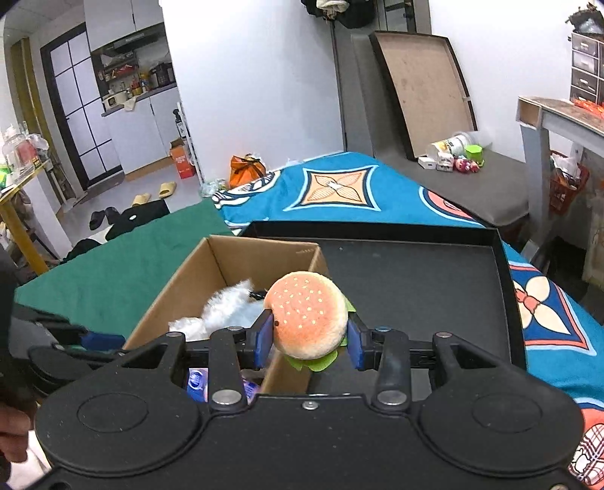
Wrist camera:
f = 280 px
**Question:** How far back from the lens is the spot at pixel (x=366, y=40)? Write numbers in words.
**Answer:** six hundred sixteen millimetres

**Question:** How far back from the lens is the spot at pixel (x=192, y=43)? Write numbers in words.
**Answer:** one thousand twenty-four millimetres

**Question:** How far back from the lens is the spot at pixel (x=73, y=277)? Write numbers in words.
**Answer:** four hundred seventy-eight millimetres

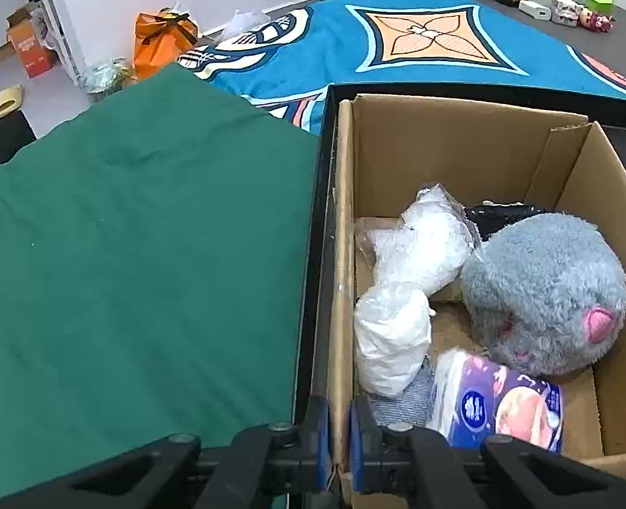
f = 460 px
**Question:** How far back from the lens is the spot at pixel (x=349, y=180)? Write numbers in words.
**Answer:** one hundred ninety-six millimetres

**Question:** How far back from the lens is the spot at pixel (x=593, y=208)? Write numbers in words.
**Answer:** two hundred nineteen millimetres

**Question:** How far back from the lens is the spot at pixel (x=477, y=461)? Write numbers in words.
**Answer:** eighty-four millimetres

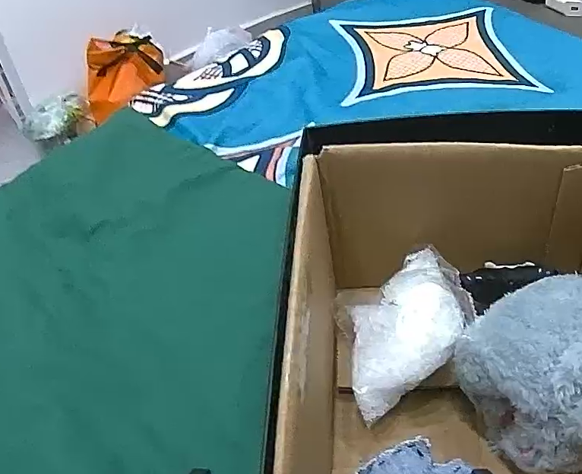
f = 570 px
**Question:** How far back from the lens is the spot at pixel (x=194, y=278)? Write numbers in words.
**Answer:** three hundred fifty-nine millimetres

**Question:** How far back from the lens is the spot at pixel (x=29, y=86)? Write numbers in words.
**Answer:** one thousand two hundred sixty-four millimetres

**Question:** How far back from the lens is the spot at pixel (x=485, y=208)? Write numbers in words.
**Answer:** two hundred sixty-three millimetres

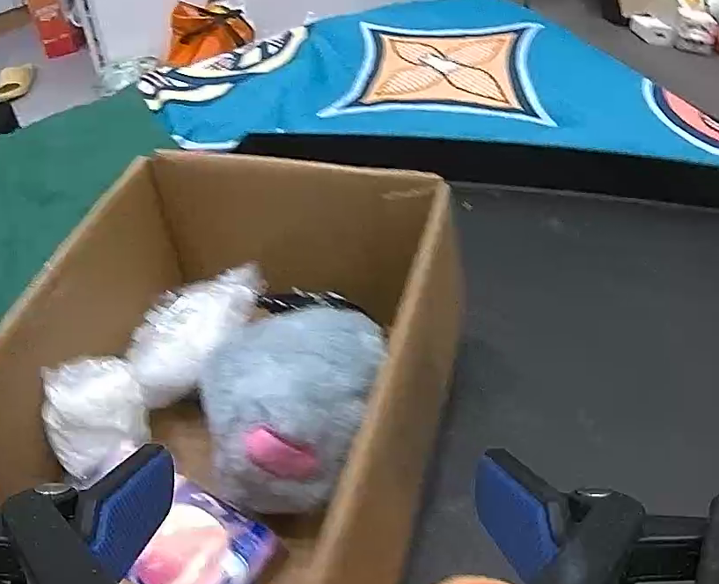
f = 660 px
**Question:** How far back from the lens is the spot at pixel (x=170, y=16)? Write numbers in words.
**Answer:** one thousand three hundred sixty-five millimetres

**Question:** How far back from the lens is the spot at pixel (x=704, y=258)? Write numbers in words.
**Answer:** three hundred forty millimetres

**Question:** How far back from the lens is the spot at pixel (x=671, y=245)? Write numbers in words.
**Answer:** three hundred fifty-one millimetres

